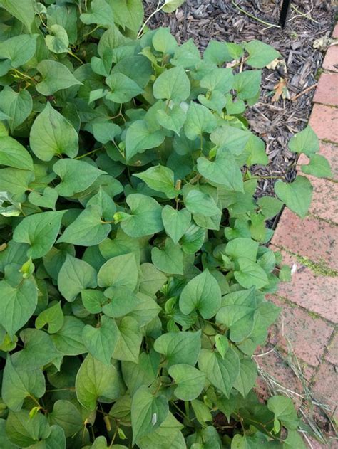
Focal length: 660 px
the green leaf @ x=53, y=135 aperture needed: 2.5 inches
